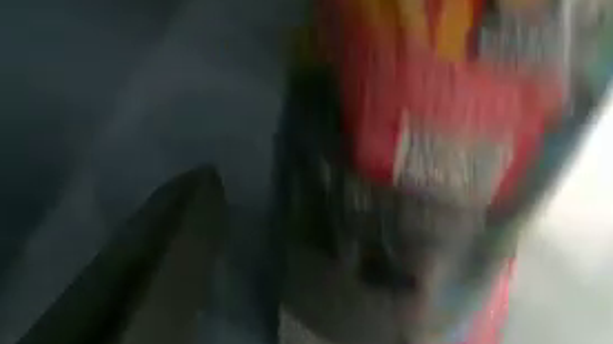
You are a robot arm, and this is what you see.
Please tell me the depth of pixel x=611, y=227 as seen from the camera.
131.7 cm
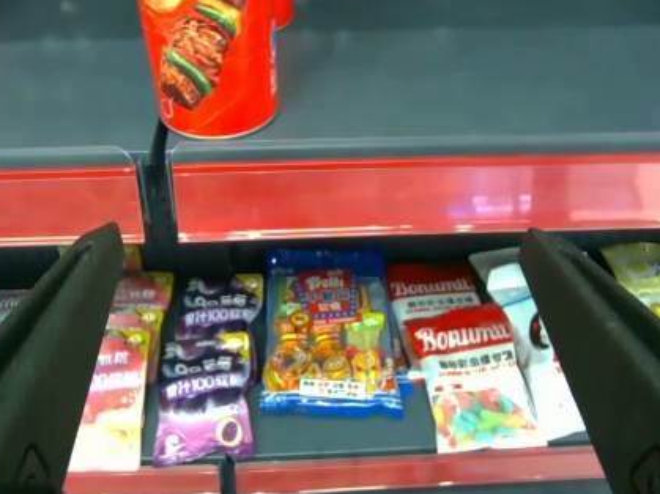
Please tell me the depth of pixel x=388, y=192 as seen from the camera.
25.4 cm
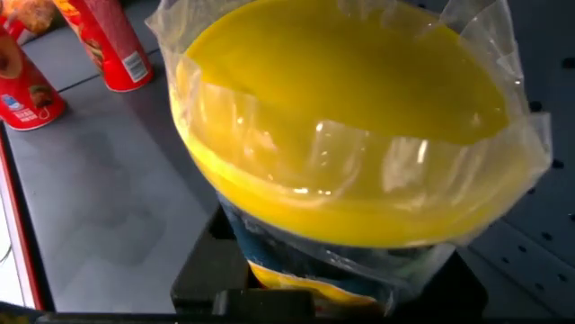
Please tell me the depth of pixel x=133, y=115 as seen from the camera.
36.2 cm
